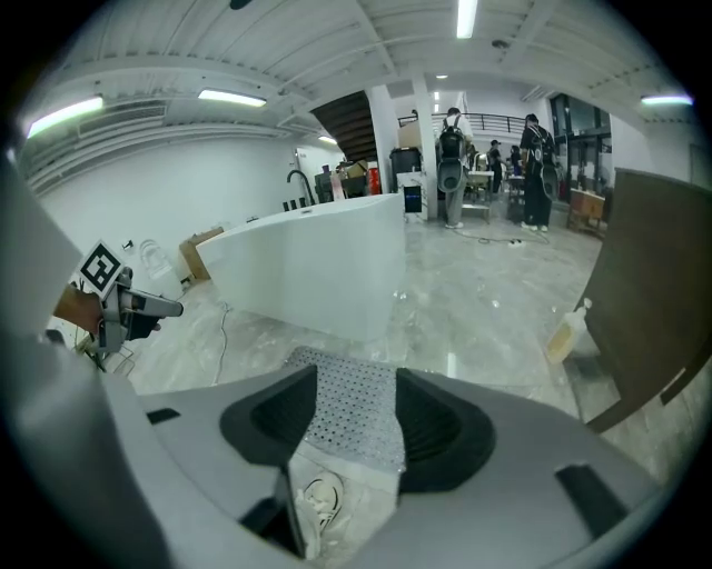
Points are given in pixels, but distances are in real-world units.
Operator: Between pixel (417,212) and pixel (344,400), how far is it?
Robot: 2.77 m
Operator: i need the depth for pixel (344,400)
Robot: 0.52 m
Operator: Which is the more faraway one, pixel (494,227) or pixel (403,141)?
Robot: pixel (403,141)
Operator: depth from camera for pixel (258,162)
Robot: 3.01 m
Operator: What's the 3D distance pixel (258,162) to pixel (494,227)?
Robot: 4.91 m
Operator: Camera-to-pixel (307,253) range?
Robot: 0.58 m
